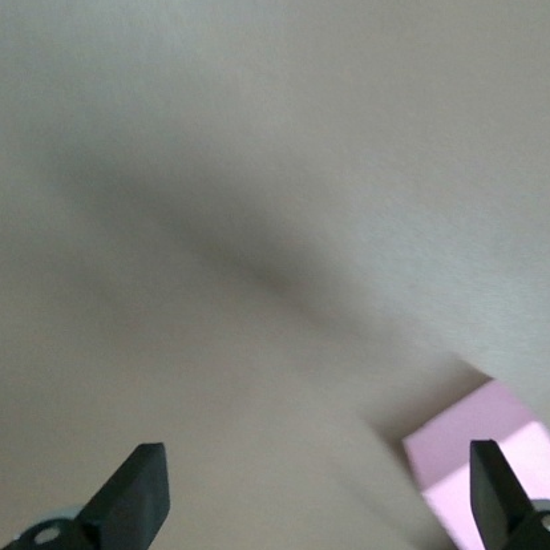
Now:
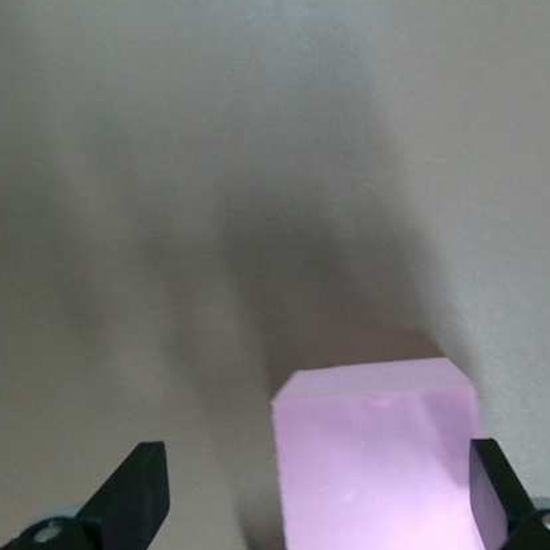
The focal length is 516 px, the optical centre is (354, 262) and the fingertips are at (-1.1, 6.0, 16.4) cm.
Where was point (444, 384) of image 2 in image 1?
[517, 418]
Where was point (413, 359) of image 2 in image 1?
[474, 392]
